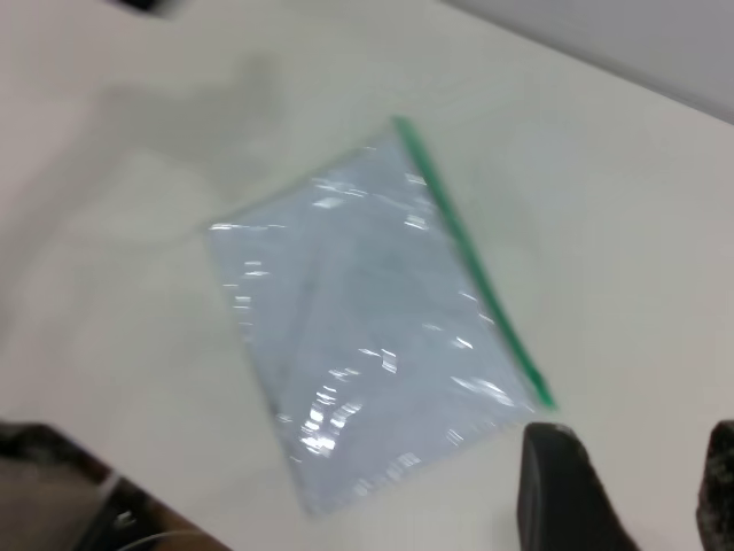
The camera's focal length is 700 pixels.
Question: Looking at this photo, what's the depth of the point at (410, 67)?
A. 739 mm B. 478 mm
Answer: A.

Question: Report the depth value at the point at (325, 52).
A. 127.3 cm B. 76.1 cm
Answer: B.

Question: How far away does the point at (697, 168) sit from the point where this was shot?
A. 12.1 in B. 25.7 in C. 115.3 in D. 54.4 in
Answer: B.

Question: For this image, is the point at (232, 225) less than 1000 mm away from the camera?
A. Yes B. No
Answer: A.

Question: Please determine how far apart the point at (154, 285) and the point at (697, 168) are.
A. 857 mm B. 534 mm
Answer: B.

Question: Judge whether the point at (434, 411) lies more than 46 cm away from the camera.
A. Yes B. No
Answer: A.

